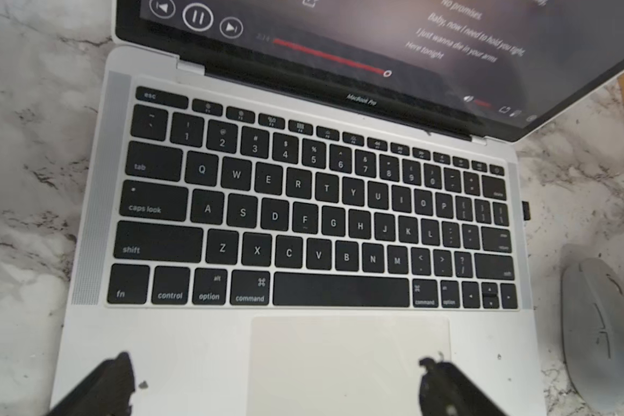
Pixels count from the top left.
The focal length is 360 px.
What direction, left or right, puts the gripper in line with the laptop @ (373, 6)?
right

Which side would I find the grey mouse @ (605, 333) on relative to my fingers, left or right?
right

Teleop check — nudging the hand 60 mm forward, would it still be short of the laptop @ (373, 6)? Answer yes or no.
yes

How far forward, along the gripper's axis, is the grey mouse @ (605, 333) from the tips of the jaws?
approx. 13.3 cm

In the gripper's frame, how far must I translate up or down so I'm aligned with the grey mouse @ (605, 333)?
down: 14.0 cm

